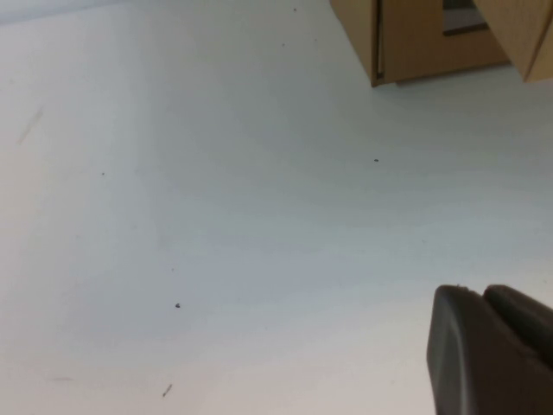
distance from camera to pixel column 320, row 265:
0.304 m
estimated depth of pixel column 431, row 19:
0.406 m
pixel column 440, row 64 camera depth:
0.429 m
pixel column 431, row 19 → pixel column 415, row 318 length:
0.249 m
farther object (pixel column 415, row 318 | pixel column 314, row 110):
Pixel column 314, row 110
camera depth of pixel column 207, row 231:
0.341 m
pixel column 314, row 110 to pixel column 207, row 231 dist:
0.152 m
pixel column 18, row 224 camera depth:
0.378 m
